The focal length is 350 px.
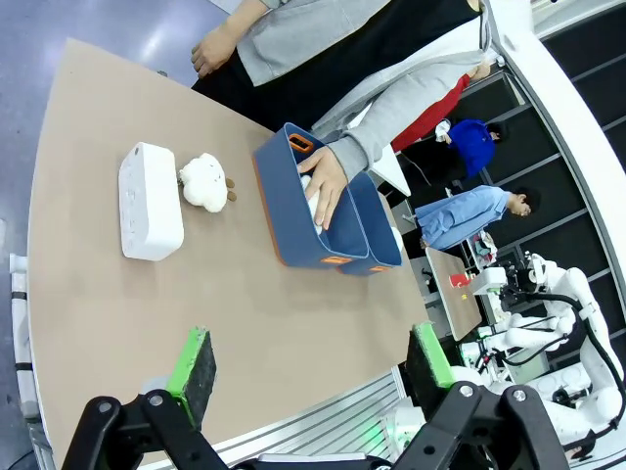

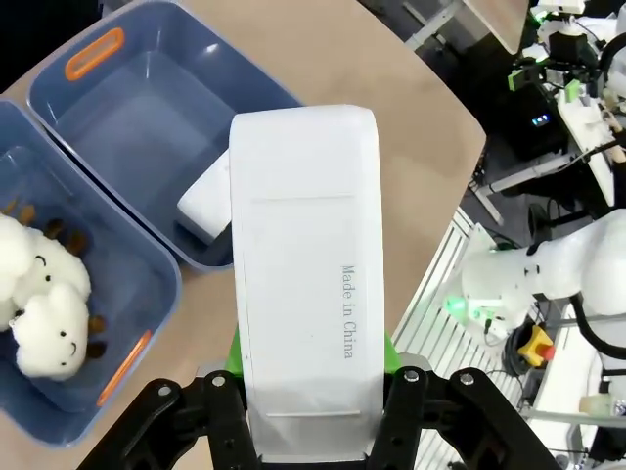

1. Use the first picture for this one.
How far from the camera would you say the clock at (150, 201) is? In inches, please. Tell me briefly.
14.1 inches.
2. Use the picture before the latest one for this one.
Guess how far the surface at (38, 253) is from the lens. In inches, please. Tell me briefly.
Looks like 11.4 inches.
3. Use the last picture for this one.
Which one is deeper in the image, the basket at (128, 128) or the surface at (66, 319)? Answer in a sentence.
That would be the basket at (128, 128).
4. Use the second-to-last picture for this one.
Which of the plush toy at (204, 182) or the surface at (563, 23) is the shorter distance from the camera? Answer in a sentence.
The plush toy at (204, 182) sits closer.
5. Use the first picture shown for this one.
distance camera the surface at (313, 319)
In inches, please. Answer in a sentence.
The depth is 25.3 inches.
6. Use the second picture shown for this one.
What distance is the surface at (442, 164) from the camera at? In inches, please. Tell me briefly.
22.4 inches.
